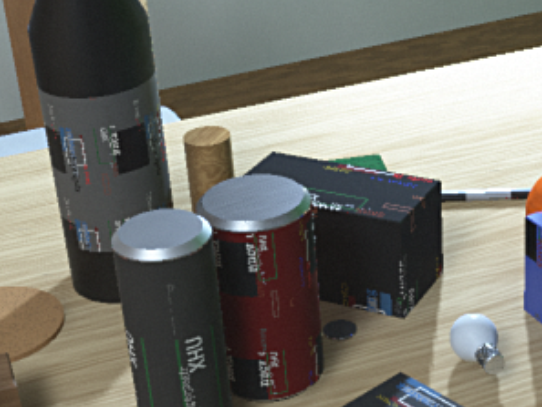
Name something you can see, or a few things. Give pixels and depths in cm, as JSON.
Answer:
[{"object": "bulb", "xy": [477, 342], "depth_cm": 78.7}, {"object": "can", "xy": [267, 285], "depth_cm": 74.8}]

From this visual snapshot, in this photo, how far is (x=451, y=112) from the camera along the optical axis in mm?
1141

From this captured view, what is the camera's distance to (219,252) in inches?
29.35

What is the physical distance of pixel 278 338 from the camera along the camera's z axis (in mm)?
765

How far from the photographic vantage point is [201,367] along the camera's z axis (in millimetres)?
723

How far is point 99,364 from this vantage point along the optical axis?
0.842m

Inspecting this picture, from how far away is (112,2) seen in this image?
32.46 inches
